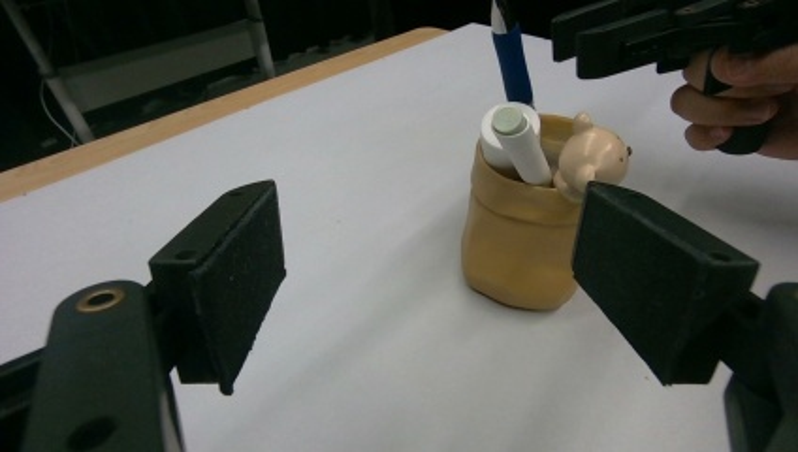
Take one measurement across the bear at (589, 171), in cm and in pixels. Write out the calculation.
Physical span ≈ 3.1 cm
Edges: (577, 201), (607, 128)
Span in pixels = √((607 - 577)² + (201 - 128)²) = 79 px
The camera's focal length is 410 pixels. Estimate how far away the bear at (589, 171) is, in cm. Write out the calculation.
Distance = focal length × physical span / span in pixels = 410 × 3.1 / 79 = 16.1 cm
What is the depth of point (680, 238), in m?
0.078
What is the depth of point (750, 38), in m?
0.184
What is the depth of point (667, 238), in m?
0.080
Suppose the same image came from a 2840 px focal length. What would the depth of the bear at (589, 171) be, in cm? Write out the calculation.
Distance = focal length × physical span / span in pixels = 2840 × 3.1 / 79 = 111.4 cm
